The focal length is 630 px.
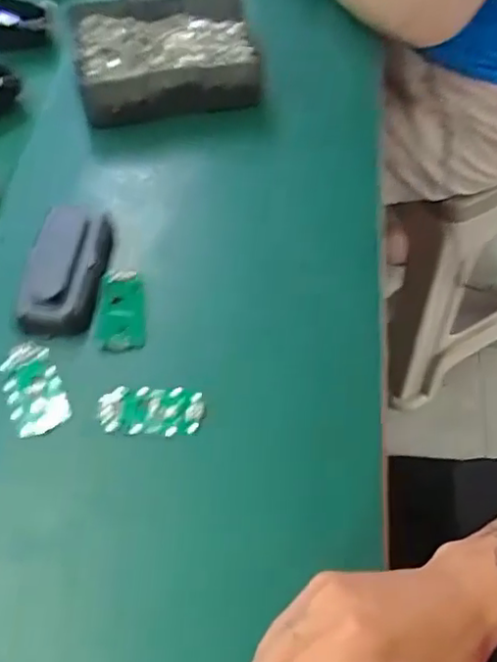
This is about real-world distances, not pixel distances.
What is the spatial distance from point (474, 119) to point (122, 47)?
419 mm

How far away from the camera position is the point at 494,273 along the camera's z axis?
4.407ft

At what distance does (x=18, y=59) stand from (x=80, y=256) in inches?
10.98

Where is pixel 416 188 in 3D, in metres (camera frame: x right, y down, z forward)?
(0.214, -0.182, 0.805)

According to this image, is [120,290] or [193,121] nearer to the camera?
[120,290]

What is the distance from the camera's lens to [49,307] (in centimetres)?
43.3

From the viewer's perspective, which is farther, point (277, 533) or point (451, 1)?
point (277, 533)

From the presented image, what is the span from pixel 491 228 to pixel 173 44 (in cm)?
53.4

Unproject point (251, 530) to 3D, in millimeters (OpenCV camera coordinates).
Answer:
(4, 275, 871)

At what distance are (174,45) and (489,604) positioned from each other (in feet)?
1.681

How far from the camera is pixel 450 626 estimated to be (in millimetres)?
289

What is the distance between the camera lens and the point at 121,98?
535 mm

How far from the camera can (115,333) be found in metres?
0.435

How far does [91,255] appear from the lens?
0.458 metres

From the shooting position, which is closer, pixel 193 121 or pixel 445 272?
pixel 193 121

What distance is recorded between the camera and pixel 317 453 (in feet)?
2.923

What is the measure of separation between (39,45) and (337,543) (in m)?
0.742

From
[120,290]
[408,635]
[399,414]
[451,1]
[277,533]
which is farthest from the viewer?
[399,414]

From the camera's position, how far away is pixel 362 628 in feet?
0.908

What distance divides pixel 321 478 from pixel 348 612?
63.9cm

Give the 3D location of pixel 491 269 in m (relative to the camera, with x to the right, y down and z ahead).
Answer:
(0.517, -0.130, 1.331)

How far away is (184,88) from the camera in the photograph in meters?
0.542

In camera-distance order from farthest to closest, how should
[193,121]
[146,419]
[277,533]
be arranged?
[277,533]
[193,121]
[146,419]
